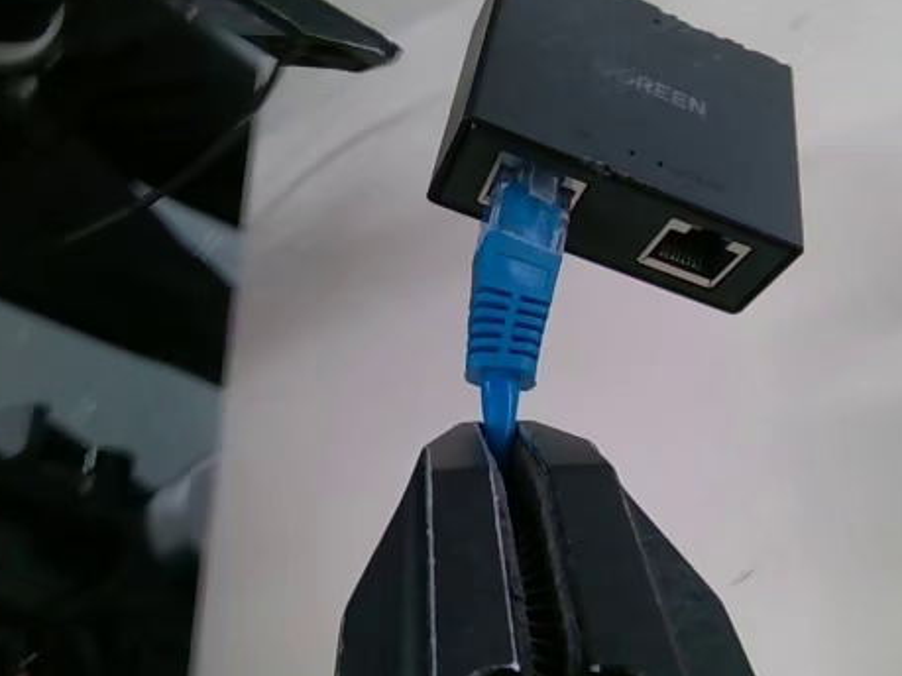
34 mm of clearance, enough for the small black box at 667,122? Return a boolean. false
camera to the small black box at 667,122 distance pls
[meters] 0.117
